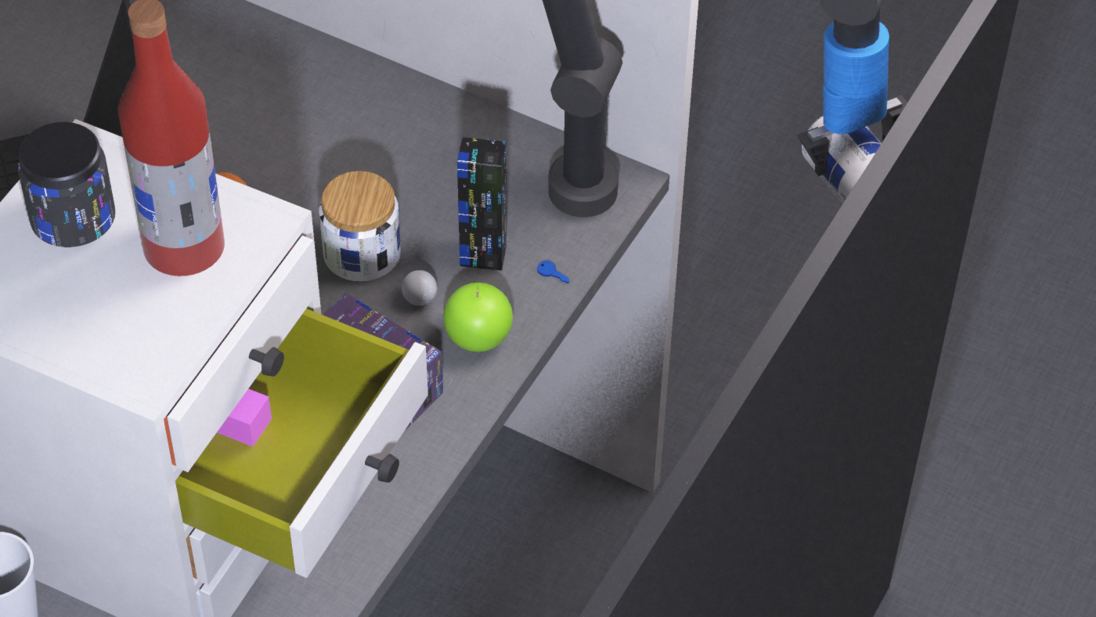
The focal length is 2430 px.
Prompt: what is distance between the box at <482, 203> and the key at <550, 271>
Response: Approximately 13 centimeters.

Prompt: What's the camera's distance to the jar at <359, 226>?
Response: Approximately 268 centimeters.

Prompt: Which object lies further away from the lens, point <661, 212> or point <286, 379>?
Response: Point <661, 212>.

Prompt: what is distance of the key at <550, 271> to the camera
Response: Approximately 276 centimeters.

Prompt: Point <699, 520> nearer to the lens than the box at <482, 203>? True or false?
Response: True.

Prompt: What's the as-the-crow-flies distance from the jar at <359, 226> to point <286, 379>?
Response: Approximately 32 centimeters.

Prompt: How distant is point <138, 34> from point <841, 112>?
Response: Approximately 84 centimeters.

